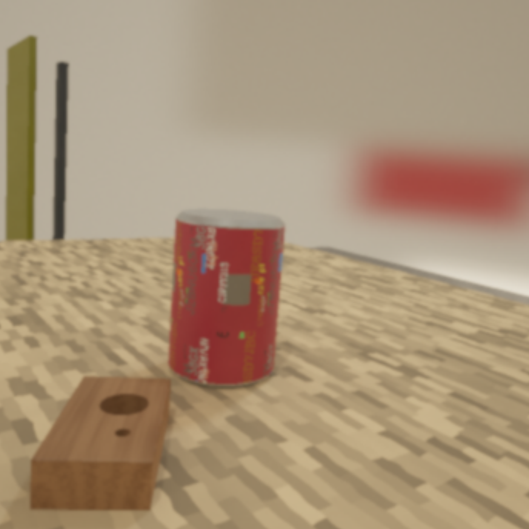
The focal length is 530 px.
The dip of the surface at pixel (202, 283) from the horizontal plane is 90°.
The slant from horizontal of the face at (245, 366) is 90°.
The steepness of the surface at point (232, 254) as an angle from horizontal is 90°.
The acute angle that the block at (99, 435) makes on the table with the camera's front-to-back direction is 6°.
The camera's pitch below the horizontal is 11°.
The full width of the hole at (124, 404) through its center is 2.4cm.
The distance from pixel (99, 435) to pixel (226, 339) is 11.3cm.
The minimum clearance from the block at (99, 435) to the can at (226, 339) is 3.9cm.
